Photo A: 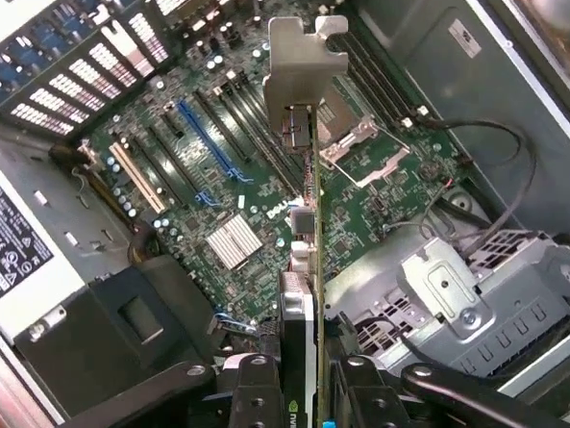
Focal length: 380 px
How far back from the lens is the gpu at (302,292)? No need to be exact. The gpu at (302,292) sits 14 centimeters from the camera.
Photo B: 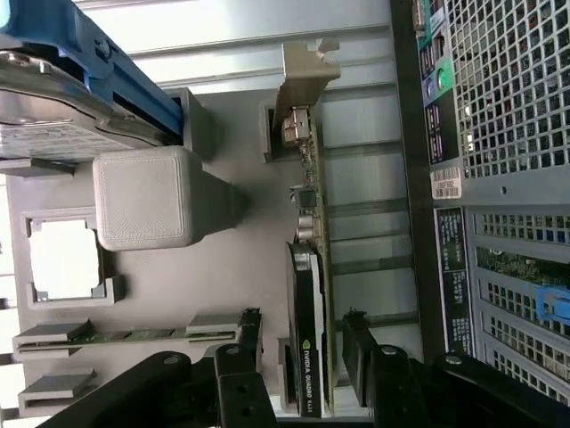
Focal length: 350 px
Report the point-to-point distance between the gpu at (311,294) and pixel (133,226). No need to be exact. Measured point to point, the gpu at (311,294) and pixel (133,226) are 9 centimeters apart.
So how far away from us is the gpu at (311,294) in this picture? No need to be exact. The distance from the camera to the gpu at (311,294) is 16 centimeters.
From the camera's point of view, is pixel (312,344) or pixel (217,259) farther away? Of the pair pixel (217,259) and pixel (312,344), the one farther out is pixel (217,259).
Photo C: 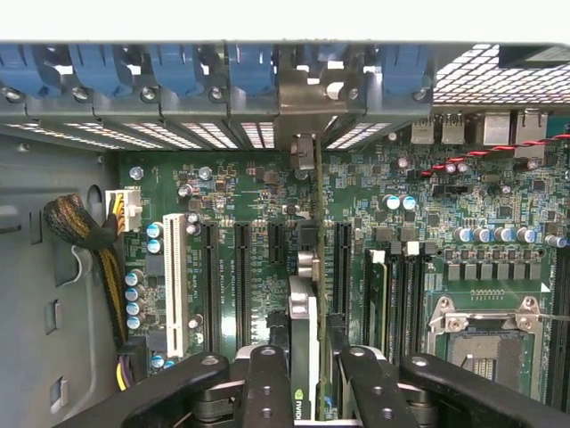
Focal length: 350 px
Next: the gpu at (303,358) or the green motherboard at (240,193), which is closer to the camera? Depth-wise, of the gpu at (303,358) and the green motherboard at (240,193), the nearer is the gpu.
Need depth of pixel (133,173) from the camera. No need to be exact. The depth at pixel (133,173) is 21 centimeters.
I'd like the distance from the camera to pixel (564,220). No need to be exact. Judging by eye, pixel (564,220) is 22 centimeters from the camera.
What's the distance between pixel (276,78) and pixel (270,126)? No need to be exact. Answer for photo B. Between pixel (276,78) and pixel (270,126), the distance is 6 centimeters.
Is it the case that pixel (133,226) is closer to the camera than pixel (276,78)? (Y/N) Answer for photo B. Y.
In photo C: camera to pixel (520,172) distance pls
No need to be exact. The depth at pixel (520,172) is 22 centimeters.
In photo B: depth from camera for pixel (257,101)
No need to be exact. Pixel (257,101) has a depth from the camera of 24 centimeters.
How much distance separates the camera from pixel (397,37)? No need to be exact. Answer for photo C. Pixel (397,37) appears at a camera distance of 6 centimeters.
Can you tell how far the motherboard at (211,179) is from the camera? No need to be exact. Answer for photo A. Measured from the camera, the motherboard at (211,179) is 40 centimeters away.
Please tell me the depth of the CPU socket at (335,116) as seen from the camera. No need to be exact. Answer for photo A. Seen from the camera, the CPU socket at (335,116) lies at a depth of 40 centimeters.
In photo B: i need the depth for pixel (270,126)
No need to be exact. The distance from the camera to pixel (270,126) is 20 centimeters.
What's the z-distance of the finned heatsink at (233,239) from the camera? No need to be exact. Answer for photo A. From the lens, the finned heatsink at (233,239) is about 39 centimeters away.
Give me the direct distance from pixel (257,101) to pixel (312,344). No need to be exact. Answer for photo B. The distance separating pixel (257,101) and pixel (312,344) is roughly 16 centimeters.
